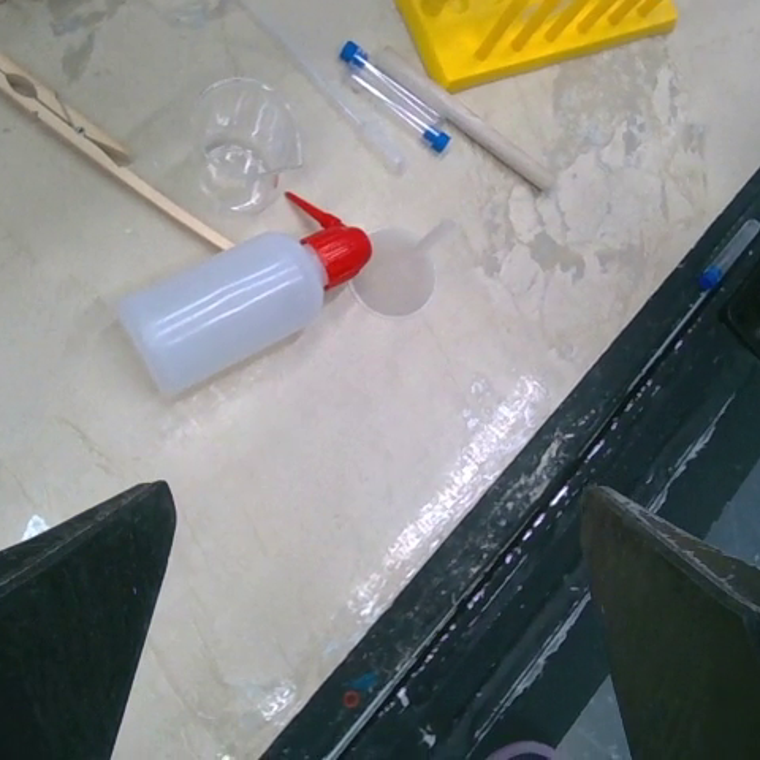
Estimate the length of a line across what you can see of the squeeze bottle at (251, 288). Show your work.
Physical size ≈ 14.0 cm
Opposite edges: (143, 358), (347, 227)
Apparent size = √((347 - 143)² + (358 - 227)²) = 242 px
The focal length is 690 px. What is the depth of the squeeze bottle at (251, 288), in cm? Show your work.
Depth = focal length · physical size / apparent size = 690 · 14.0 / 242 = 39.9 cm
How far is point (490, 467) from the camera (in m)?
0.47
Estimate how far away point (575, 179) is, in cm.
51.8
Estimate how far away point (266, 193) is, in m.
0.44
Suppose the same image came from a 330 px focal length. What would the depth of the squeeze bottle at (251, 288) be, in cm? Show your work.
Depth = focal length · physical size / apparent size = 330 · 14.0 / 242 = 19.1 cm
